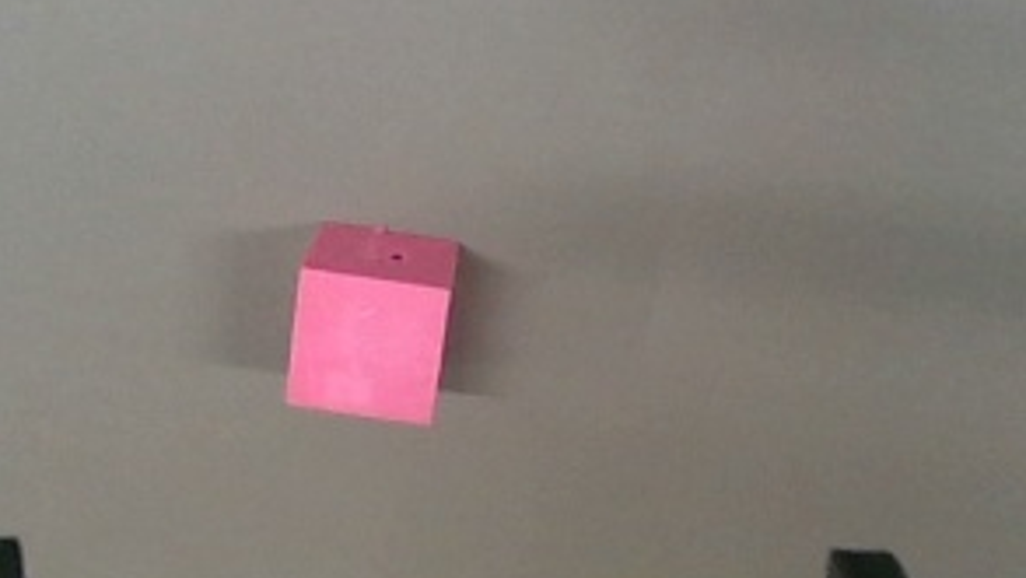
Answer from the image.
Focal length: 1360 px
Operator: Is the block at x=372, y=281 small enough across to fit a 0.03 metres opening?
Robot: no
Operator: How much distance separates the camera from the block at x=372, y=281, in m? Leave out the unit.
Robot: 0.537
